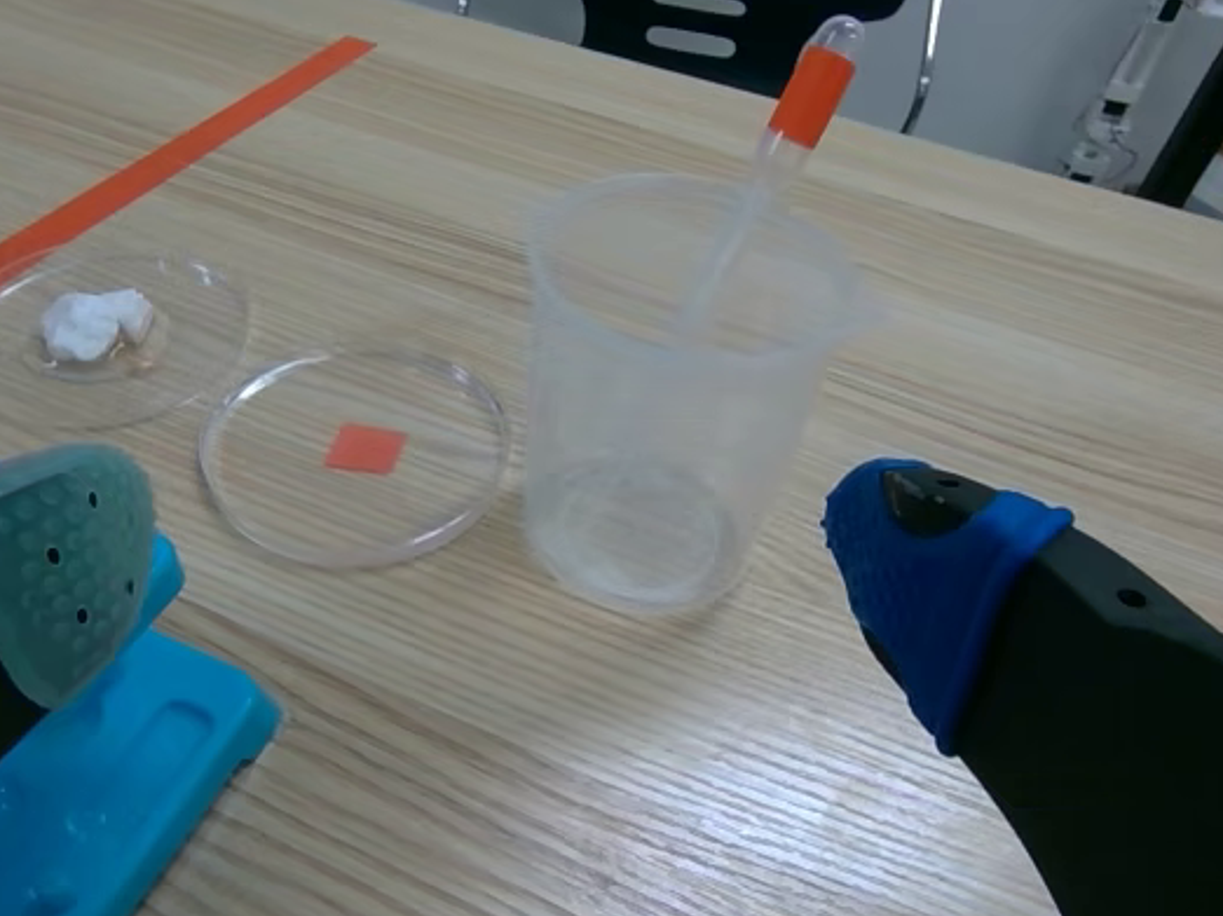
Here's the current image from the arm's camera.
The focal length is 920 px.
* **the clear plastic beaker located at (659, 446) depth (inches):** 8.1
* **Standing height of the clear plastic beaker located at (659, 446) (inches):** 3.8
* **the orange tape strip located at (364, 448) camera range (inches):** 11.2
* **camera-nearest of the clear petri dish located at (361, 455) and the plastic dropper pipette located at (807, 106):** plastic dropper pipette
